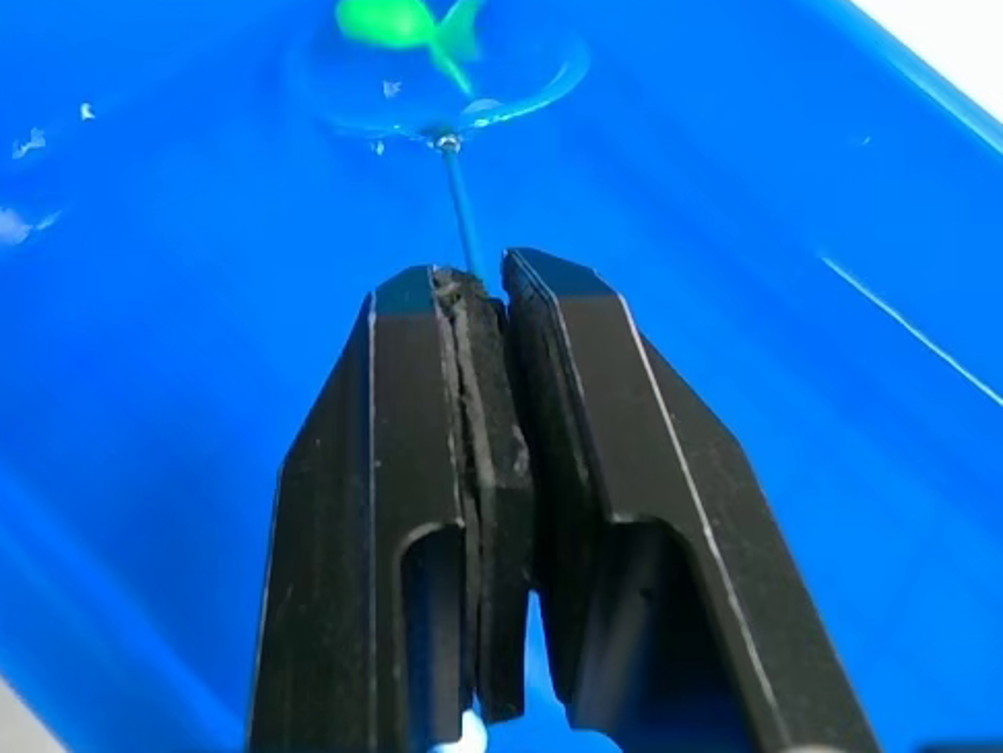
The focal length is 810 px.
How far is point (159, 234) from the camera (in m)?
0.17
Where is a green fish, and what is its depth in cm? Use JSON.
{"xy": [374, 15], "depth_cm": 19.1}
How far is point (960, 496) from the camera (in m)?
0.19
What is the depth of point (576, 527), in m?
0.06
